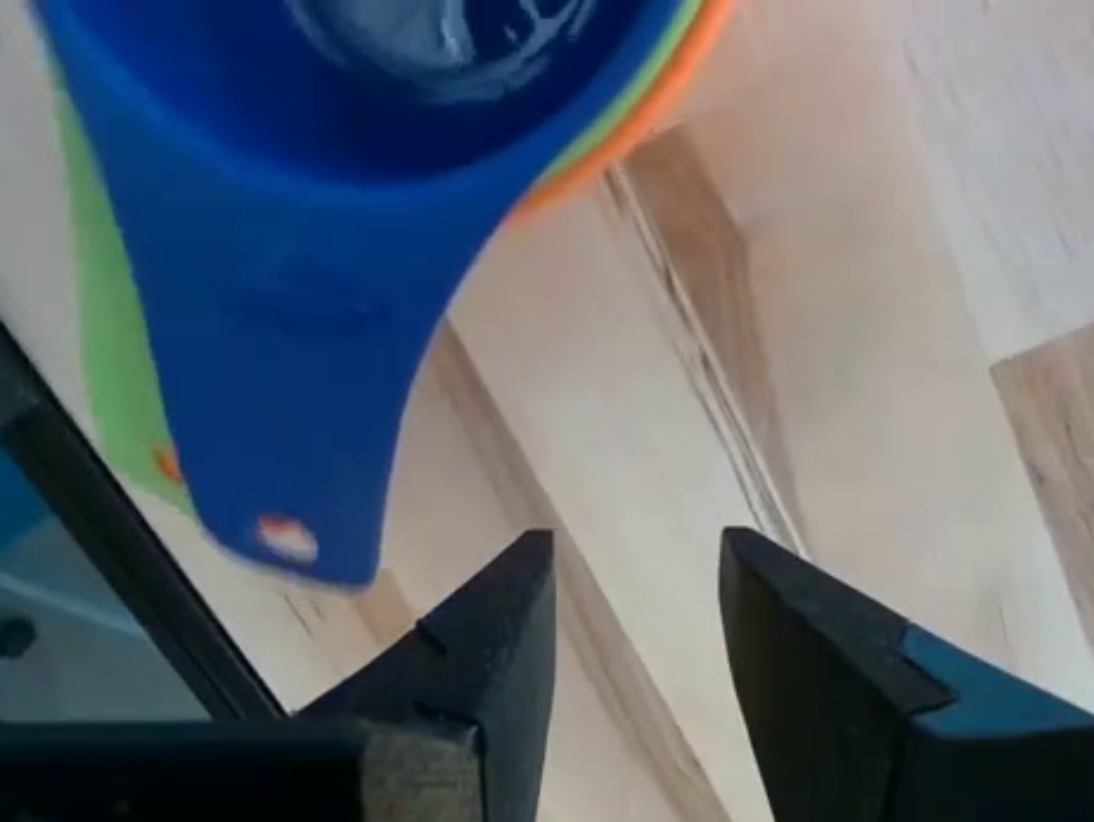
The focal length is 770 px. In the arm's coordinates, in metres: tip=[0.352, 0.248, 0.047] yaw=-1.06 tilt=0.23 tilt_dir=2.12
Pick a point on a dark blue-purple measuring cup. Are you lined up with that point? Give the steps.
Dark blue-purple measuring cup: pixel (325, 133)
Where the gripper would land: (682, 436)
Gap right in the picture ≈ -0.044 m
Gap up in the picture ≈ 0.056 m
Picture right, in the arm's axes = (cos(yaw), sin(yaw)) = (cos(-1.06), sin(-1.06)) = (0.489, -0.872)
Picture up, in the arm's axes = (-sin(yaw), cos(yaw)) = (0.872, 0.489)
Move = gap right * picture right + gap up * picture up = -0.044 * (0.489, -0.872) + 0.056 * (0.872, 0.489) = (0.027, 0.066) m
Target = tip + move = (0.352, 0.248) + (0.027, 0.066) = (0.379, 0.314) m
Distance to move = sqrt(0.027^2 + 0.066^2) = 0.071 m
Lined up (within 0.02 m)? 0.071 >= 0.02, so no
